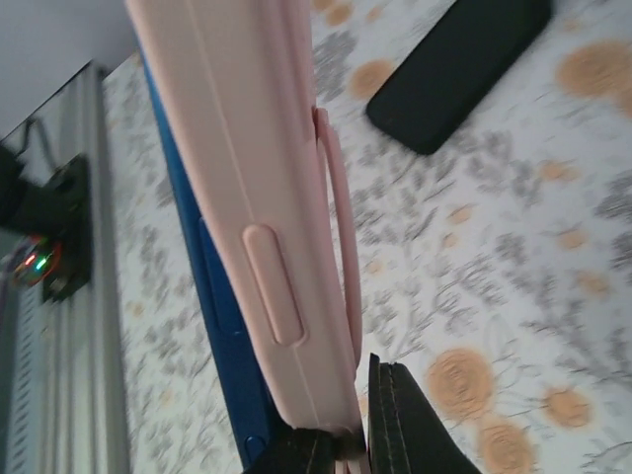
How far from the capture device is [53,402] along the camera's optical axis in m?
0.419

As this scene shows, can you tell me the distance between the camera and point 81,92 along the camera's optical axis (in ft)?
2.193

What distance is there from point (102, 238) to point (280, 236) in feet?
1.604

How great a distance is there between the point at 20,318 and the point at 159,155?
247 mm

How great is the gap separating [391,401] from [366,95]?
328 millimetres

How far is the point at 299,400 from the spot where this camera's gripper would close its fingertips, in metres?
0.038

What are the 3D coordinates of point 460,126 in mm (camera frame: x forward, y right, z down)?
(301, 106, -80)

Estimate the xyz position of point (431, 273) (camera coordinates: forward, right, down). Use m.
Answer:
(0.271, 0.075, 0.024)

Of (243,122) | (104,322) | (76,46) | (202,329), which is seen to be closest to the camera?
(243,122)

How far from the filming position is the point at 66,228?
498 mm

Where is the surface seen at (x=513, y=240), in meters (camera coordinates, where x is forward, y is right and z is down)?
(0.251, 0.121, 0.002)

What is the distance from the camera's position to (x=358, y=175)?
13.15 inches

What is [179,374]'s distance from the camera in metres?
0.355

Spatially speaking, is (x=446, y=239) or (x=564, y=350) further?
(x=446, y=239)

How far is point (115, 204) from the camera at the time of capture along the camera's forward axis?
50.6 cm

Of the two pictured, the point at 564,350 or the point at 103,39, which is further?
the point at 103,39

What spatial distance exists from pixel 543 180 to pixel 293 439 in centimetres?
25.0

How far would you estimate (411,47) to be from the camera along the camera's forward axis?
356 millimetres

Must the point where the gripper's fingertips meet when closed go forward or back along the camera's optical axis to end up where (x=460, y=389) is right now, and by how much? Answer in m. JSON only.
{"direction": "forward", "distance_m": 0.141}

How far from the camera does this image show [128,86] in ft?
1.990

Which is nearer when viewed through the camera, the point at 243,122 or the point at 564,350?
the point at 243,122

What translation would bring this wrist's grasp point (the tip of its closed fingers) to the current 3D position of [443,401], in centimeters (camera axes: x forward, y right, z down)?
(14.3, 6.4, 6.0)

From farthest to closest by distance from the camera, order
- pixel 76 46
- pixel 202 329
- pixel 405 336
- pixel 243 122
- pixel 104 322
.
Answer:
pixel 76 46, pixel 104 322, pixel 202 329, pixel 405 336, pixel 243 122

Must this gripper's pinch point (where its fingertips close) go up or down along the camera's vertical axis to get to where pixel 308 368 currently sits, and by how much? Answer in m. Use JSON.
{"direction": "up", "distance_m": 0.017}

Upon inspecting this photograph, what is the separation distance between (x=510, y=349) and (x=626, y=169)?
0.410 feet

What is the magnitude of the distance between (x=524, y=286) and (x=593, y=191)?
7.0cm

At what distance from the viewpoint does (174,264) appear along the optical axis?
411mm
